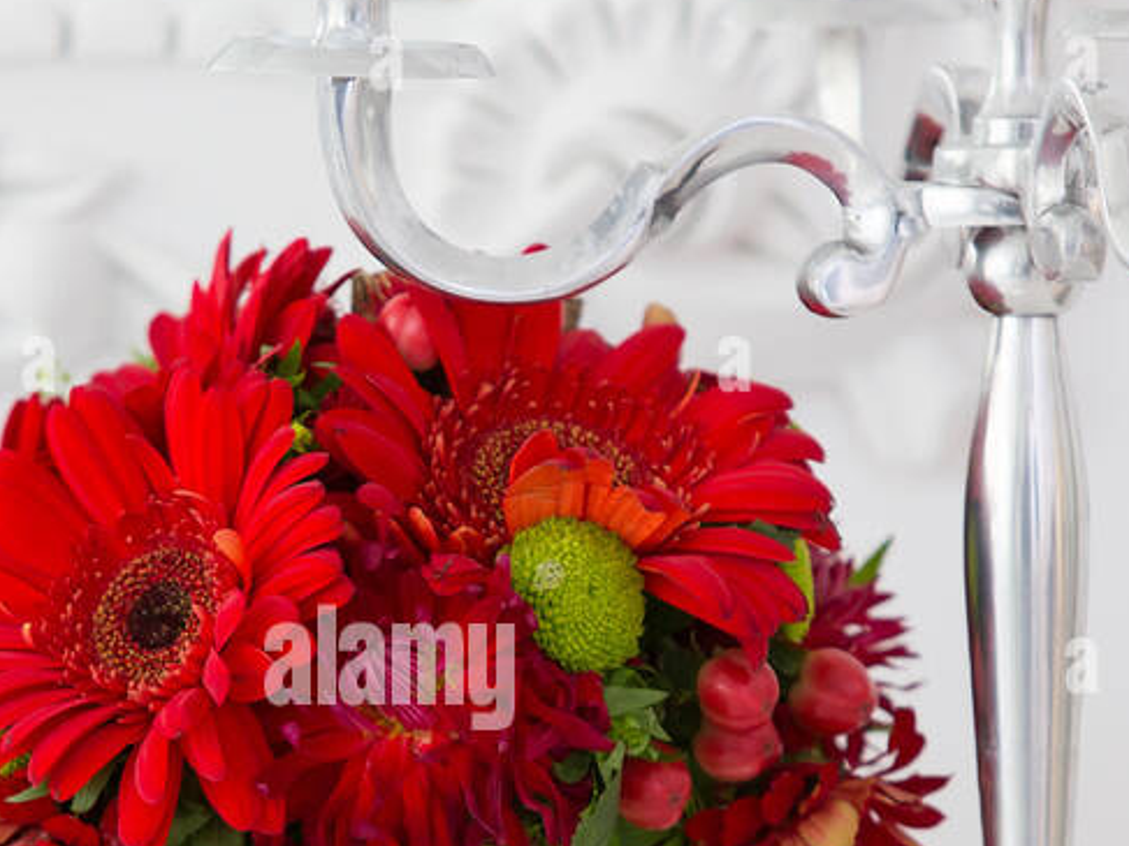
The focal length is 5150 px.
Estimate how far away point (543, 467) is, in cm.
102.9
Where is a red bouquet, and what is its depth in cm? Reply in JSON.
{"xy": [385, 759], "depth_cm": 100.5}
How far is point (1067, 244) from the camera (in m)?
1.02
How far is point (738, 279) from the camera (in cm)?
125.2
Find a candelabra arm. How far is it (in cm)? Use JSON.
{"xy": [629, 209], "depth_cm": 99.1}
